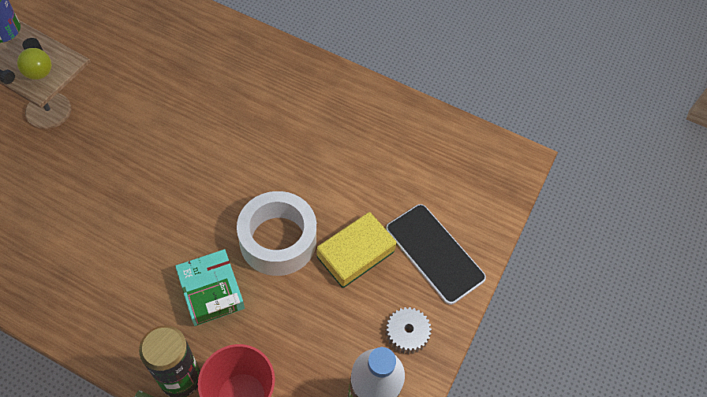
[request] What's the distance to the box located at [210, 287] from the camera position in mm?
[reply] 953
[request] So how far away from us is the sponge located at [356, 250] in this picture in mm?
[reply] 988
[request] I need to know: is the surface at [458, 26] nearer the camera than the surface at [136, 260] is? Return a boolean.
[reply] False
